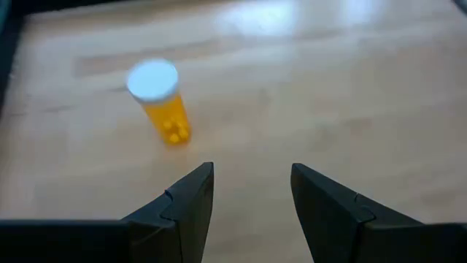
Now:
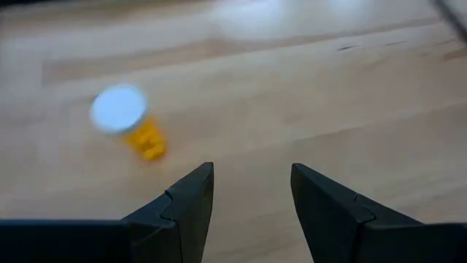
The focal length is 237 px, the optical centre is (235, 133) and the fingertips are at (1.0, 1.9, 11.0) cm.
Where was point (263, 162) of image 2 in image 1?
[281, 149]
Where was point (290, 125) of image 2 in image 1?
[308, 114]
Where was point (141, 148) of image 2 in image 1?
[166, 133]
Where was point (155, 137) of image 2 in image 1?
[181, 122]
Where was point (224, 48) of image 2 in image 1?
[242, 43]
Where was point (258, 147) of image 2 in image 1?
[276, 135]
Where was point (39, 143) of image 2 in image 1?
[68, 129]
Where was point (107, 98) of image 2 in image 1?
[141, 73]
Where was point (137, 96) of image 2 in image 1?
[170, 68]
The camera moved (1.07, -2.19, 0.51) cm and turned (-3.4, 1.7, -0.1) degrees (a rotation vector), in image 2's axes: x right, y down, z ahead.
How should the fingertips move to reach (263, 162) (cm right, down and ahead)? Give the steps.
In image 1: (281, 149)
Lens distortion: small
With the camera's turn undone = (281, 149) rotated by (3.4, -1.7, 0.1) degrees = (274, 135)
Parallax in y = 135 - 162 = -27 px
Pixels from centre = 135 - 133 = 2 px
Depth = (focal length × move down - pixels from centre × move ahead) / parallax = (237 × (-2.19) - 2 × 0.51) / (-27) = (-519.03 - 1.02) / (-27) = -520.05 / (-27) = 19.3 cm
Right of the camera = (x - centre x) × depth / focal length = (263 - 235) × 19.3 / 237 = 2.3 cm
Down from the camera = (y - centre y) × depth / focal length = (162 - 133) × 19.3 / 237 = 2.4 cm
From the fingertips = (right, down, depth) - fingertips = (2.3, 2.4, 19.3) - (1.0, 1.9, 11.0) = (1.3, 0.5, 8.3) cm
Between the fingers? no
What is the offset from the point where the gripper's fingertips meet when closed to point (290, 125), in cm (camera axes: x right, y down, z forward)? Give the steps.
In image 1: (308, 114)
Lens distortion: small
With the camera's turn undone = (308, 114) rotated by (3.4, -1.7, 0.1) degrees = (301, 100)
Parallax in y = 100 - 125 = -25 px
Pixels from centre = 100 - 133 = -33 px
Depth = (focal length × move down - pixels from centre × move ahead) / parallax = (237 × (-2.19) - (-33) × 0.51) / (-25) = (-519.03 - (-16.83)) / (-25) = -502.2 / (-25) = 20.1 cm
Right of the camera = (x - centre x) × depth / focal length = (290 - 235) × 20.1 / 237 = 4.7 cm
Down from the camera = (y - centre y) × depth / focal length = (125 - 133) × 20.1 / 237 = -0.7 cm
From the fingertips = (right, down, depth) - fingertips = (4.7, -0.7, 20.1) - (1.0, 1.9, 11.0) = (3.7, -2.6, 9.1) cm
Between the fingers? no
